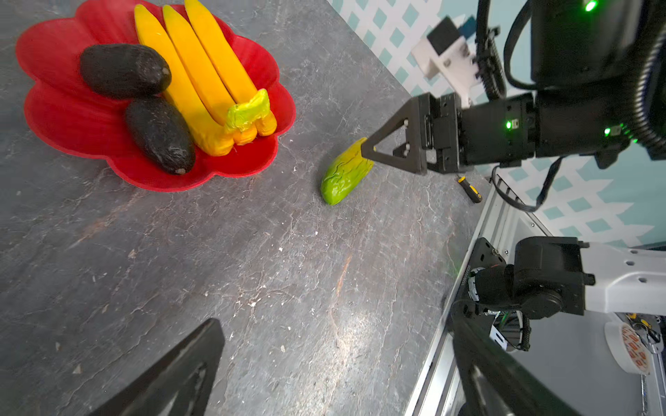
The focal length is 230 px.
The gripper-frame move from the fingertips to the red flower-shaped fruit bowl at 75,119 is 25 cm to the left, 5 cm up and 17 cm forward.
